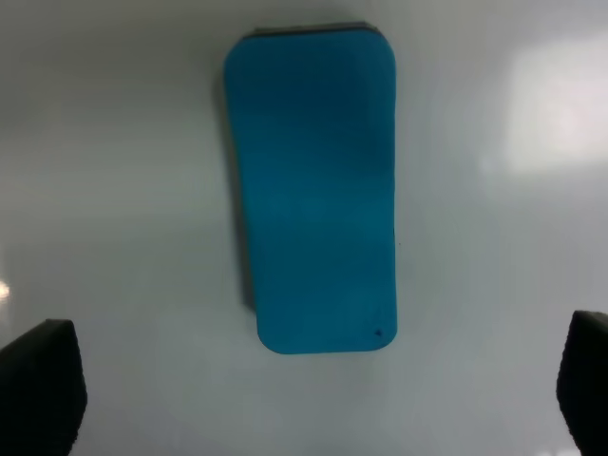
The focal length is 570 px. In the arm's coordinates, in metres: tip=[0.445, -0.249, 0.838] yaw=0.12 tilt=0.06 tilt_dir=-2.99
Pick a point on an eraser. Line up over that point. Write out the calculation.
Eraser: pixel (313, 191)
Spot straight below the gripper: (328, 232)
Offset right in the image ≈ -0.005 m
Offset up in the image ≈ 0.015 m
Image right, in the arm's axes = (cos(yaw), sin(yaw)) = (cos(0.12), sin(0.12)) = (0.993, 0.120)
Image up, in the arm's axes = (-sin(yaw), cos(yaw)) = (-0.120, 0.993)
Move = offset right × image right + offset up × image up = -0.005 × (0.993, 0.120) + 0.015 × (-0.120, 0.993) = (-0.007, 0.014) m
New position = tip + move = (0.445, -0.249) + (-0.007, 0.014) = (0.438, -0.235) m
Distance to move = √((-0.007)² + 0.014²) = 0.016 m
Lined up before moving (within 0.02 m)? 0.016 < 0.02, so yes
